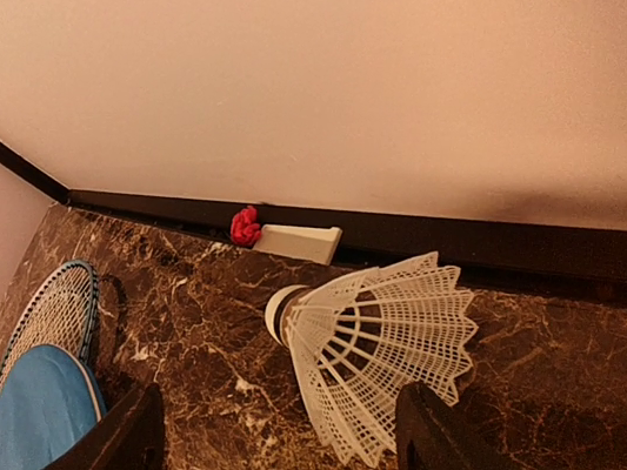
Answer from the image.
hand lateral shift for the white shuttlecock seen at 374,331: Right: 3.6 centimetres.
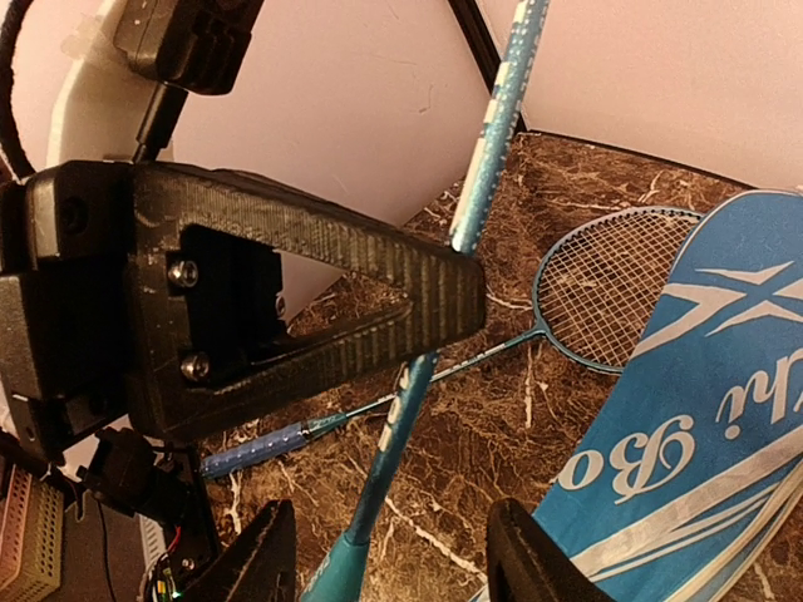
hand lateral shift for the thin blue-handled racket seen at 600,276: Right: 21.4 centimetres.
